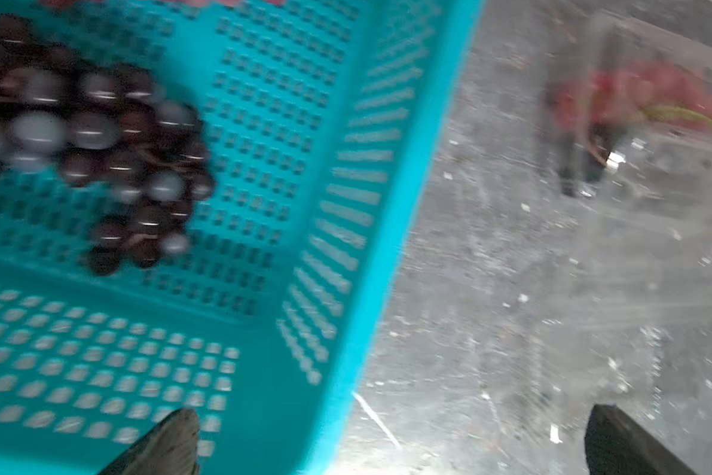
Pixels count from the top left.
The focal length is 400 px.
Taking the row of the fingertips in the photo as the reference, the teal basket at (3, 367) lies above it.
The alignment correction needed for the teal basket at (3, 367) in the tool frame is 169 millimeters left and 47 millimeters down.
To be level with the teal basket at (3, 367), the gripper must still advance 63 millimeters.
